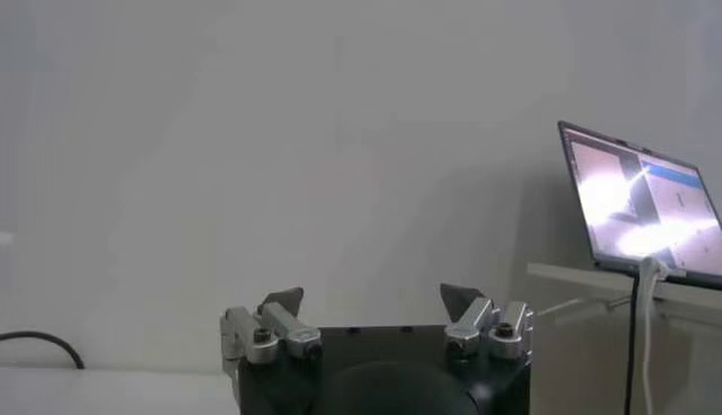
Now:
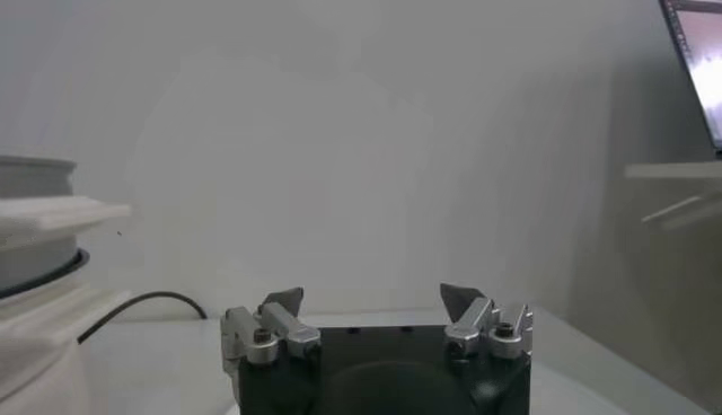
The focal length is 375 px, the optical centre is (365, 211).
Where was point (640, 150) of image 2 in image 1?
[539, 250]
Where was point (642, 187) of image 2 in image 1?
[539, 284]
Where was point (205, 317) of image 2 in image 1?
[83, 367]
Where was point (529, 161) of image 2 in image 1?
[447, 246]
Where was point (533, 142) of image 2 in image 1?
[451, 230]
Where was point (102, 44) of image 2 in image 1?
[37, 59]
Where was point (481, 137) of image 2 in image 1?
[406, 217]
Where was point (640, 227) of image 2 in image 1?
[535, 319]
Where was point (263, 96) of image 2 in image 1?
[203, 143]
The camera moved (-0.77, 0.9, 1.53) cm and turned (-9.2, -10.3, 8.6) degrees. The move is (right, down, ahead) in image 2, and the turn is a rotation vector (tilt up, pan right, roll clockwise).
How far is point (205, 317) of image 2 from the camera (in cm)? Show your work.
Same point in image 1: (83, 367)
Lens distortion: small
Without the rotation = (83, 367) rotated by (9.2, 10.3, -8.6) degrees = (206, 318)
Parallax in x = 206 - 205 = 1 px, too small to triangulate
Depth by eye: about 56.1 cm
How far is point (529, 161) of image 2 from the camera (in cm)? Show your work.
Same point in image 1: (447, 246)
Lens distortion: small
Without the rotation = (447, 246) rotated by (9.2, 10.3, -8.6) degrees = (521, 167)
Parallax in x = 521 - 529 = -8 px, too small to triangulate
Depth by eye: about 58.5 cm
